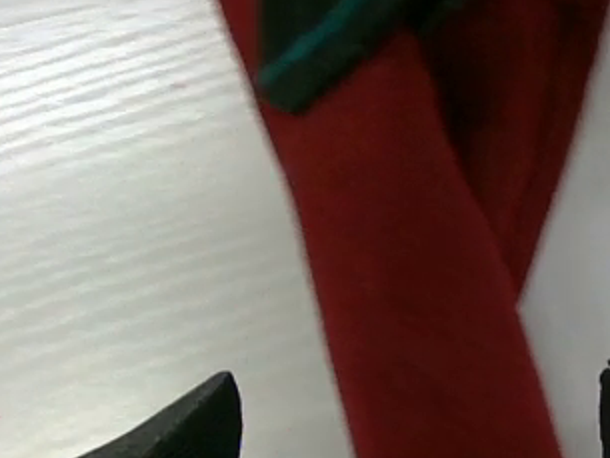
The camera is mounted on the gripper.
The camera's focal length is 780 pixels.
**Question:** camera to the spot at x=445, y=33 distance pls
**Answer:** approximately 215 mm

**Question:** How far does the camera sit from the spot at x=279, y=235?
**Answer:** approximately 213 mm

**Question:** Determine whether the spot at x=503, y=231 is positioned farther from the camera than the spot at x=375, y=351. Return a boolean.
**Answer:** true

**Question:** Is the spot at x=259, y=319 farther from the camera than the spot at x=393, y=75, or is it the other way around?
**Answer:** the spot at x=259, y=319

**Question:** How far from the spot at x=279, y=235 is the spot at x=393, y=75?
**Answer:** approximately 57 mm

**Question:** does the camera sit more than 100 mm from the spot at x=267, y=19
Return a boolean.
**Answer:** true

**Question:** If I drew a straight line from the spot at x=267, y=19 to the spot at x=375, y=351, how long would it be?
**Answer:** approximately 78 mm

